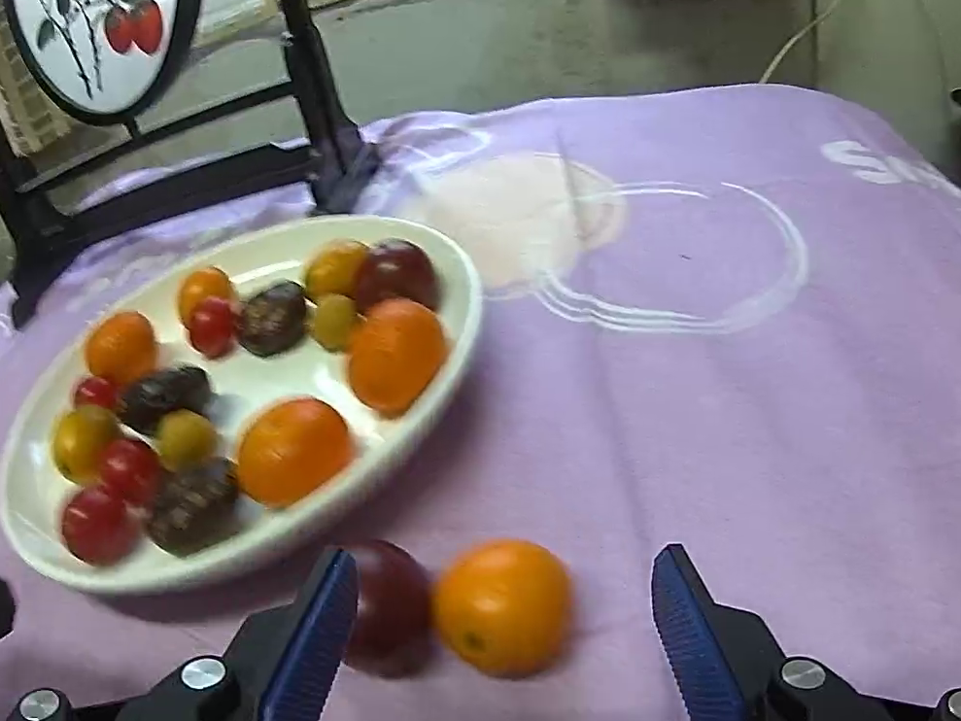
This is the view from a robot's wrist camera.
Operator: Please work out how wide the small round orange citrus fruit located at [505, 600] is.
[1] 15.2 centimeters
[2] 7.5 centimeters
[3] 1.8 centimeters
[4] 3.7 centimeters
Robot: 4
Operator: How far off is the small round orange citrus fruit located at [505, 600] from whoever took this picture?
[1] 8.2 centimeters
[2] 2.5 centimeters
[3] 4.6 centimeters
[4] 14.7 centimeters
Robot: 4
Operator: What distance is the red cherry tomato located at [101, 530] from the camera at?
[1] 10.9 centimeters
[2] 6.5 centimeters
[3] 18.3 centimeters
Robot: 3
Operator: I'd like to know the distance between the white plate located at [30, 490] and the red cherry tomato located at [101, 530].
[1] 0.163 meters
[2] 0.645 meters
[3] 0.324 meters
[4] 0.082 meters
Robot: 4
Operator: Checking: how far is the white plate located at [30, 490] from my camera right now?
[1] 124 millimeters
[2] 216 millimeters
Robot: 2
